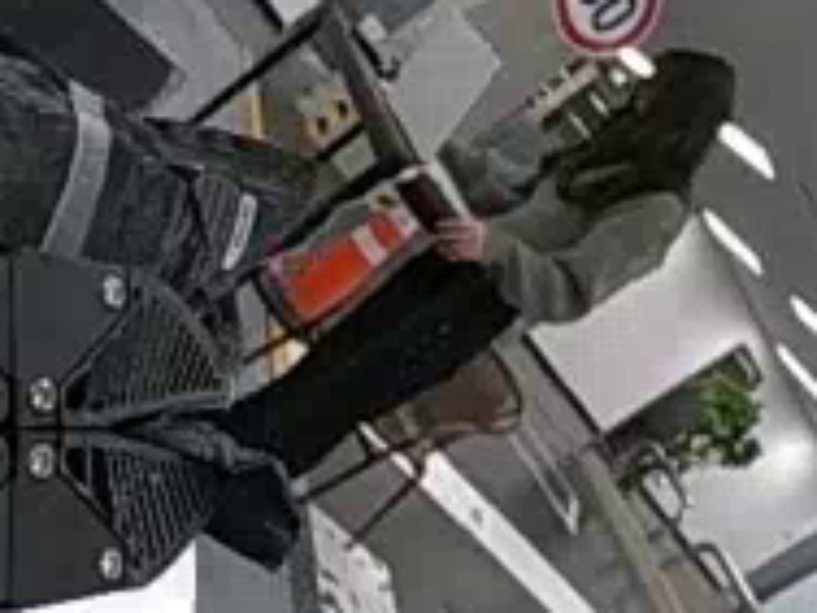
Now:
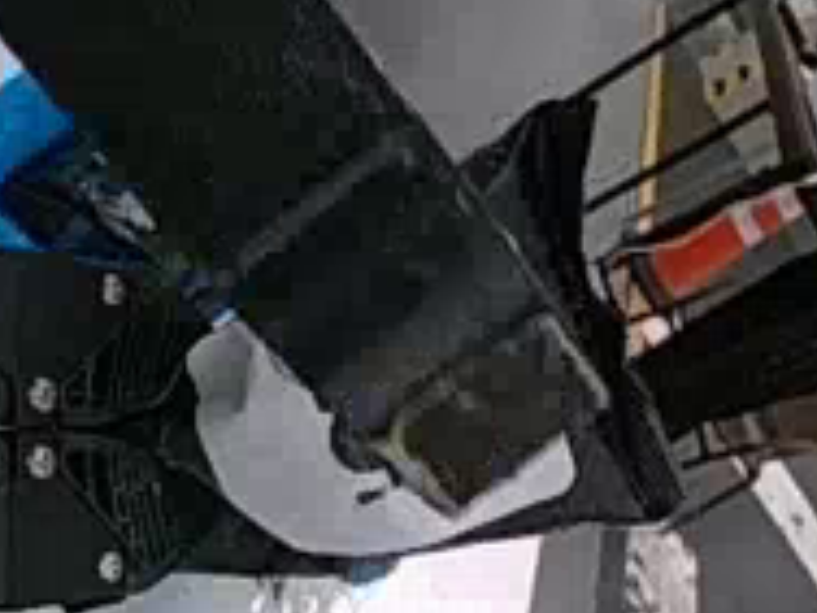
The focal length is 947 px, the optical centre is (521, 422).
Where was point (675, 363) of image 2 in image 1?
[317, 370]
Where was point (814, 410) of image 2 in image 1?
[458, 392]
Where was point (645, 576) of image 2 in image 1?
[340, 590]
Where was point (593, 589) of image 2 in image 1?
[289, 610]
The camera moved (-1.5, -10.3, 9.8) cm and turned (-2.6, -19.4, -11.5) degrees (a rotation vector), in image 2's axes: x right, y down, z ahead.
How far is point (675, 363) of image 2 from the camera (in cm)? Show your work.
In image 1: (317, 370)
Lens distortion: small
With the camera's turn undone = (317, 370) rotated by (2.6, 19.4, 11.5) degrees = (658, 320)
Parallax in y = 320 - 363 = -43 px
Pixels from centre = 320 - 422 = -102 px
Depth = (focal length * move down - pixels from centre * move ahead) / parallax = (947 * (-10.3) - (-102) * 9.8) / (-43) = (-9754.1 - (-999.6)) / (-43) = -8754.5 / (-43) = 203.6 cm
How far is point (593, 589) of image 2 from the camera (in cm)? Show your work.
In image 1: (289, 610)
Lens distortion: small
With the camera's turn undone = (289, 610) rotated by (2.6, 19.4, 11.5) degrees = (586, 544)
Parallax in y = 544 - 589 = -45 px
Pixels from centre = 544 - 422 = 122 px
Depth = (focal length * move down - pixels from centre * move ahead) / parallax = (947 * (-10.3) - 122 * 9.8) / (-45) = (-9754.1 - 1195.6) / (-45) = -10949.7 / (-45) = 243.3 cm
